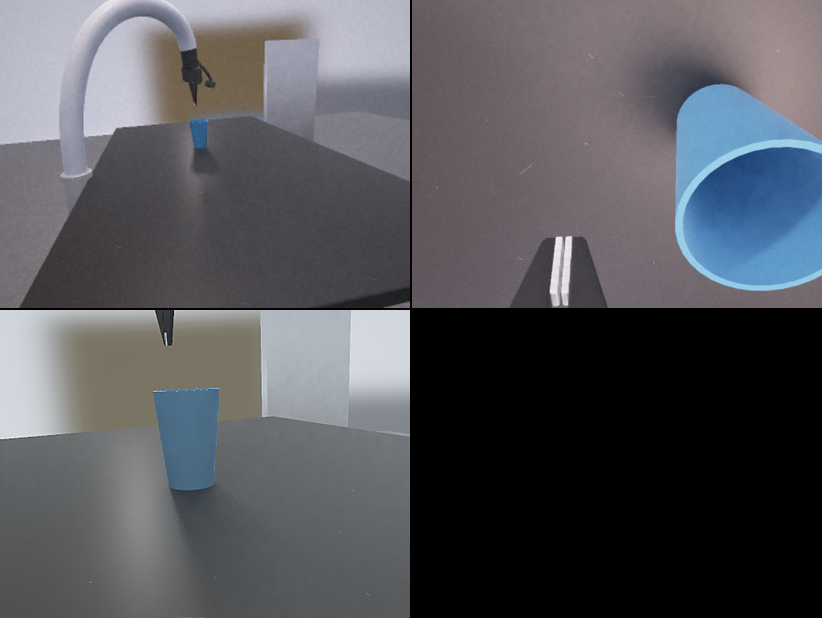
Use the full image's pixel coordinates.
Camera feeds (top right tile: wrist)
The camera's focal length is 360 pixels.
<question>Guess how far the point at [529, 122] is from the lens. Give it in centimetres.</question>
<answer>25.0 centimetres</answer>
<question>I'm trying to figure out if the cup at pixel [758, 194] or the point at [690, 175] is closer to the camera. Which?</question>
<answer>the point at [690, 175]</answer>
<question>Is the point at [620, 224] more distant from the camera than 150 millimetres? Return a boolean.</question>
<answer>true</answer>
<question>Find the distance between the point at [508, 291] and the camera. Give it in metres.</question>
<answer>0.328 metres</answer>
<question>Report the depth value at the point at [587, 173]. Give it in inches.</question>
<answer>10.5 inches</answer>
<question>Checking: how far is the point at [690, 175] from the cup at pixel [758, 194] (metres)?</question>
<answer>0.081 metres</answer>
